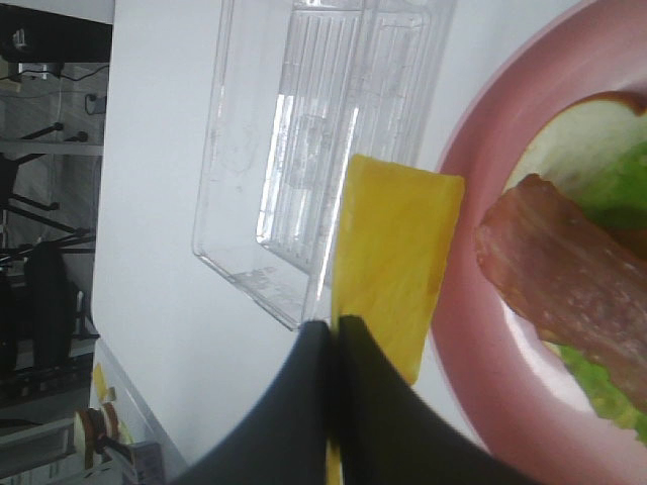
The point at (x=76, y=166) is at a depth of 3.493 m.
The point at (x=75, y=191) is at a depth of 3.531 m.
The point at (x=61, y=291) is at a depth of 2.151 m.
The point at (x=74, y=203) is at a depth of 3.559 m.
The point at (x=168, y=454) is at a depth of 1.153 m.
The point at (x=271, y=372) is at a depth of 0.383 m.
